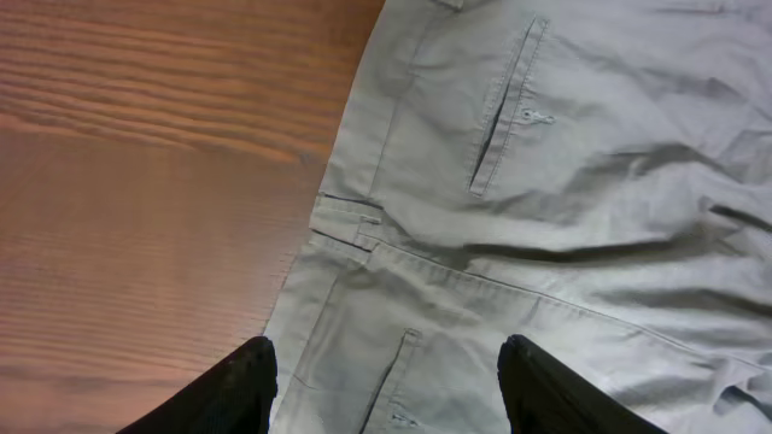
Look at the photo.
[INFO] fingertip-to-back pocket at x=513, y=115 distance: 24.6 cm.
